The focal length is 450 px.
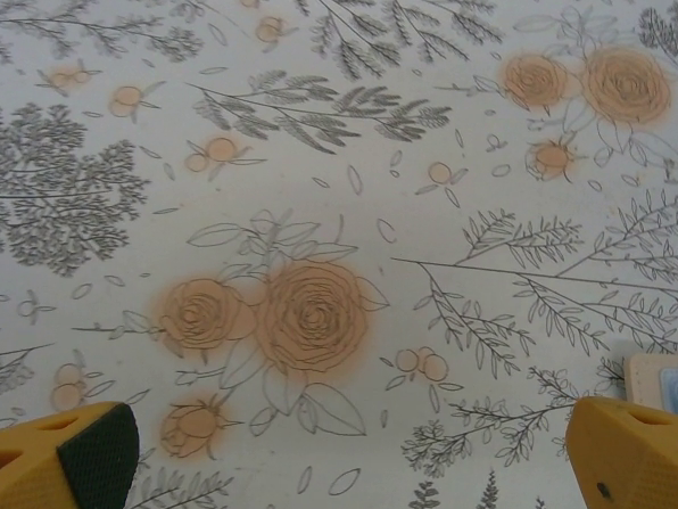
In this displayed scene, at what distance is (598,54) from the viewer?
0.667 feet

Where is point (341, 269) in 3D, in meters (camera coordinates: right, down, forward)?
(0.001, 0.006, 0.172)

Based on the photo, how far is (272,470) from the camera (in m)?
0.152

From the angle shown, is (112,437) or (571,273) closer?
(112,437)

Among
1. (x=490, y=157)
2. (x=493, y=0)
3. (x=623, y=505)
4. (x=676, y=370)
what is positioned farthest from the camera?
(x=493, y=0)

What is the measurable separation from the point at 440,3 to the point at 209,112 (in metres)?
0.119

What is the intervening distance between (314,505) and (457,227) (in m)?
0.114

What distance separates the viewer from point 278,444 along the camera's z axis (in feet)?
0.507

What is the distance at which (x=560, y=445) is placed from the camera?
0.157m

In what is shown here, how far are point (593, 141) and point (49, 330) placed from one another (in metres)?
0.230

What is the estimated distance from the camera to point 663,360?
15.8 centimetres

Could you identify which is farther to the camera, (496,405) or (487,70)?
(487,70)

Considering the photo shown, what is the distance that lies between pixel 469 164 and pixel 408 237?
4.2 centimetres

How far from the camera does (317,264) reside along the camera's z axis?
172 mm

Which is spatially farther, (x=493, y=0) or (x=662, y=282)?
(x=493, y=0)

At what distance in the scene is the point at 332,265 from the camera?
172 mm

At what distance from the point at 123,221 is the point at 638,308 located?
0.667ft

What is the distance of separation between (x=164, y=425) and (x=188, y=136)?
0.112 metres

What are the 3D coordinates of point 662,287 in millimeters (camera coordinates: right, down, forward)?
(128, 13, 174)

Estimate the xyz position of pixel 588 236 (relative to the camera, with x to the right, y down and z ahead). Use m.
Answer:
(0.101, -0.007, 0.179)

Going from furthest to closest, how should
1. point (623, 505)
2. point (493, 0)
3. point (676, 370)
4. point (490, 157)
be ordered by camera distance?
point (493, 0), point (490, 157), point (676, 370), point (623, 505)

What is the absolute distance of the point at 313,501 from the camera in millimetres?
150

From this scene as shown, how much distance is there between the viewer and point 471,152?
18.7 cm
